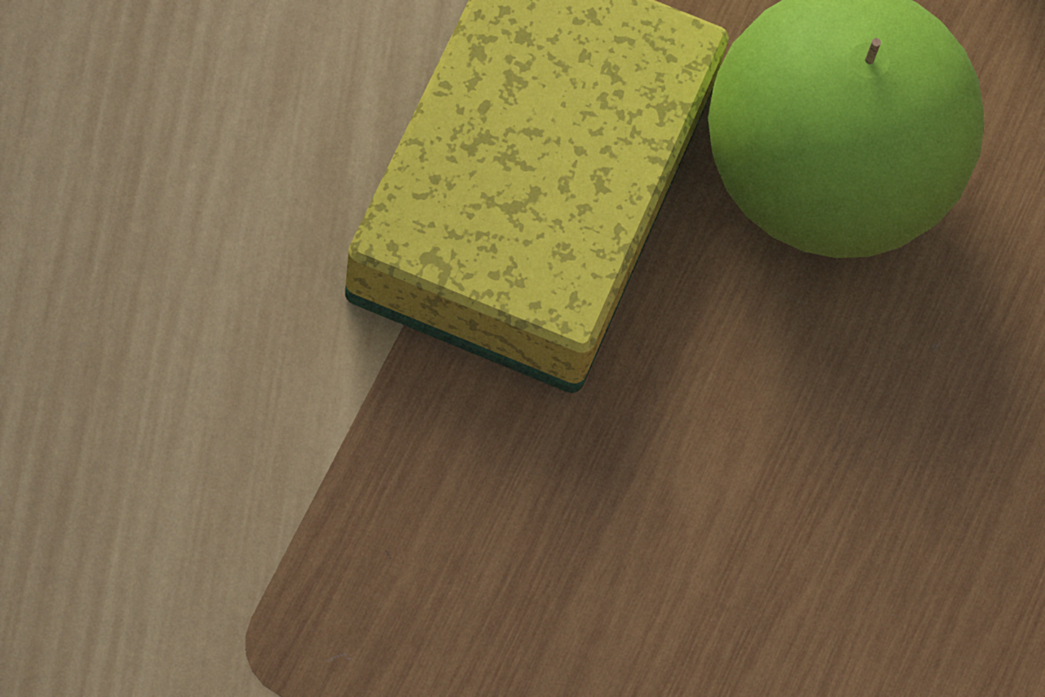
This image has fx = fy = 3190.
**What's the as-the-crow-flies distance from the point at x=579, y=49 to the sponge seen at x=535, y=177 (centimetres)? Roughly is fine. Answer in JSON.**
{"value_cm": 4}

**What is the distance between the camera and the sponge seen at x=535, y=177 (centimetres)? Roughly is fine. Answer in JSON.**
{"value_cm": 90}

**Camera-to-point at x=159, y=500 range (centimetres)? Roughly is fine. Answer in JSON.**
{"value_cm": 88}

